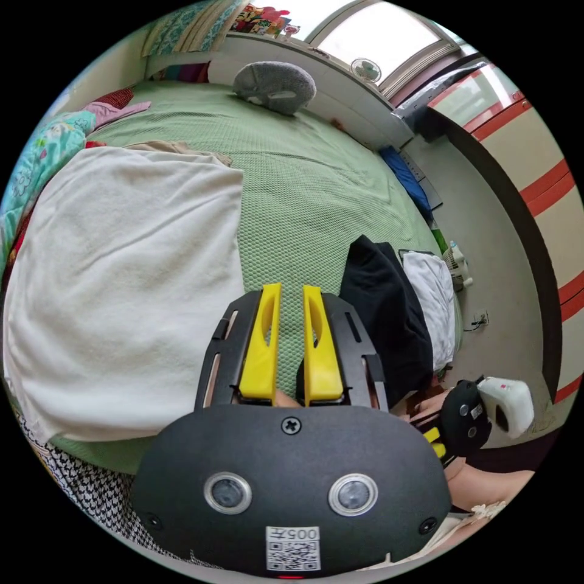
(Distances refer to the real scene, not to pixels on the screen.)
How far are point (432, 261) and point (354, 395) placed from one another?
617 millimetres

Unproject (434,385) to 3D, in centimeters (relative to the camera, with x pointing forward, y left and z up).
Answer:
(87.3, -99.4, -63.8)

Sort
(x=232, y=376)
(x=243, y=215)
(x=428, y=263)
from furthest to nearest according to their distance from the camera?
(x=428, y=263) → (x=243, y=215) → (x=232, y=376)

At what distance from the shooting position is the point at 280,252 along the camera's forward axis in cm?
29.6

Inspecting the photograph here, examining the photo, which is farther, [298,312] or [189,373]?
[298,312]

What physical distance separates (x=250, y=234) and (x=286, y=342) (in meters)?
0.19

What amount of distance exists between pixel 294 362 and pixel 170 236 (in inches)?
9.35

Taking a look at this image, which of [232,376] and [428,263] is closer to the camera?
[232,376]

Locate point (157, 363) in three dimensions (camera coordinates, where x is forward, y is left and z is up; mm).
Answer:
(101, 106, -52)

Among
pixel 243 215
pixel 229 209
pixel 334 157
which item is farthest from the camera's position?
pixel 334 157

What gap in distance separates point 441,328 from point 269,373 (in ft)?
1.90

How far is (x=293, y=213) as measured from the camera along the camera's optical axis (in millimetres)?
338

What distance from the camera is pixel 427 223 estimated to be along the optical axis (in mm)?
1046

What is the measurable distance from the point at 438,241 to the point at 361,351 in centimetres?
148.1

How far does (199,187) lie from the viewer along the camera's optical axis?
15.8 centimetres

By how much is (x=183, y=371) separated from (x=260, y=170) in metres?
0.42

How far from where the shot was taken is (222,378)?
6.5 cm

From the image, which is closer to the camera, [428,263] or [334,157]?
[428,263]

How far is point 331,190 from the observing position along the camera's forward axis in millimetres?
445

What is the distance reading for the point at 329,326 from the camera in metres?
0.09

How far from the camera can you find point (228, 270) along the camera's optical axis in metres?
0.17

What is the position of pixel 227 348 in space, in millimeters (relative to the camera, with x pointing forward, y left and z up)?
(77, 33, -25)

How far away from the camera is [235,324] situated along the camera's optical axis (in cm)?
8.8
